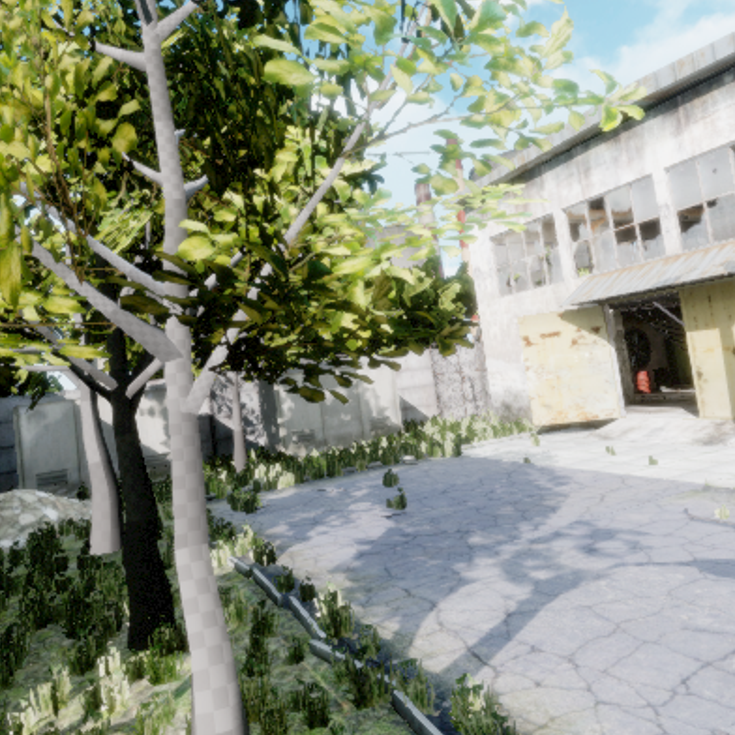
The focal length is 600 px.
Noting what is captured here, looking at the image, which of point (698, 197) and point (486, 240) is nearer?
point (486, 240)

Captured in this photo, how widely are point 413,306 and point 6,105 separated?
101 feet

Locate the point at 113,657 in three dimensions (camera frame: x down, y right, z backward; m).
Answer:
(3.50, -3.11, -7.29)

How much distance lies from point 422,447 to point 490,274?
916cm

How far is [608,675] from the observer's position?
5.93 metres

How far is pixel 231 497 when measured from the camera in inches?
619

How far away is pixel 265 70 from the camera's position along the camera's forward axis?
2319 mm

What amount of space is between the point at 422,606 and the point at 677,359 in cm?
2812

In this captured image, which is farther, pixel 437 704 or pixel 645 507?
pixel 645 507

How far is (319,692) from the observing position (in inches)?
239

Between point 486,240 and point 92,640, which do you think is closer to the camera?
point 92,640

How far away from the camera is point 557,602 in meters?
7.66

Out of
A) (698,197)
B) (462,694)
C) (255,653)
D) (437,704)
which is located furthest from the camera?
(698,197)

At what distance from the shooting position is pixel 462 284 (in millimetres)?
35058

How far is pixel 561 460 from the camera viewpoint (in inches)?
667

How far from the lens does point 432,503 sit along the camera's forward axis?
1353 centimetres

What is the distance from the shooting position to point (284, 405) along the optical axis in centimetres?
2320

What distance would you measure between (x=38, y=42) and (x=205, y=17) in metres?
4.97

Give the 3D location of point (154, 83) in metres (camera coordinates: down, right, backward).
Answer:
(-1.86, -1.40, -3.71)

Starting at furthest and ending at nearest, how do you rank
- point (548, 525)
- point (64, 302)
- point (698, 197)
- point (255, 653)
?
point (698, 197) > point (548, 525) > point (255, 653) > point (64, 302)

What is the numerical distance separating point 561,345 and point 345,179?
17942 millimetres

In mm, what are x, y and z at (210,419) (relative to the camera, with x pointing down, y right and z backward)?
(2171, -6804, -25505)

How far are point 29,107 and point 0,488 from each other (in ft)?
76.4
